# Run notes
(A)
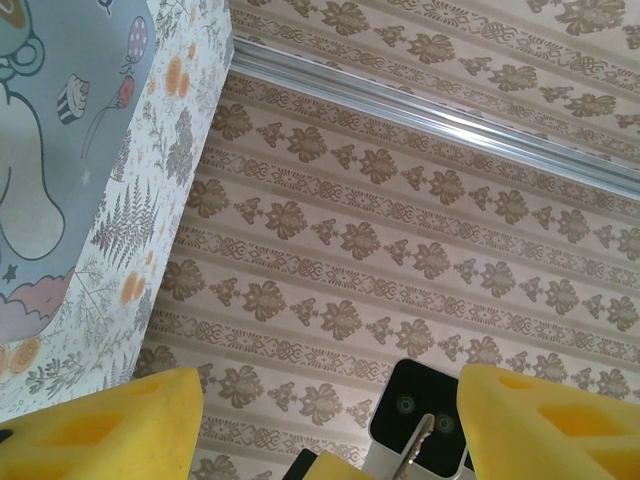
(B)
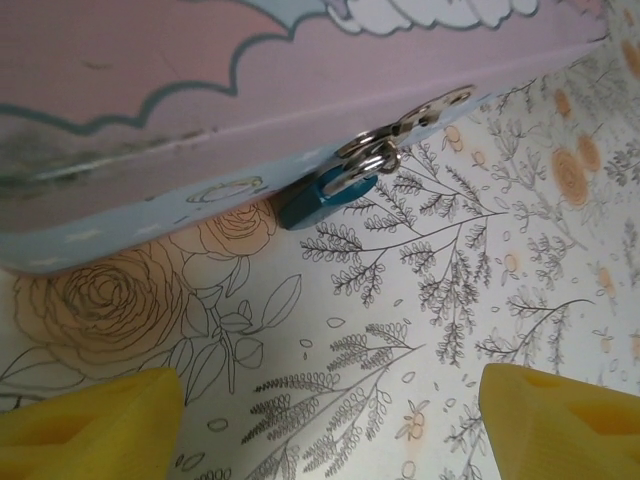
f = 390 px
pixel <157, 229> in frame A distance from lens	19 in
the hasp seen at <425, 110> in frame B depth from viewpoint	3 in
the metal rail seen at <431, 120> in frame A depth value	28 in
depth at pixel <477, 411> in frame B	6 in
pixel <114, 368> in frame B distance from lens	4 in
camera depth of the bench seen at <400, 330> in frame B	6 in
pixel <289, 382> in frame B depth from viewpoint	5 in
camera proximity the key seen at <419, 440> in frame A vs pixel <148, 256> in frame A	the key seen at <419, 440> in frame A
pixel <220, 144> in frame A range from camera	26 in
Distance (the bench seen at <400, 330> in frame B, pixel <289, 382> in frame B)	2 in
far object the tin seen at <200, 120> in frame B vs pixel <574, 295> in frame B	pixel <574, 295> in frame B
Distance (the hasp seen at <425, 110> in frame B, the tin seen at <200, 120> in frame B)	2 in
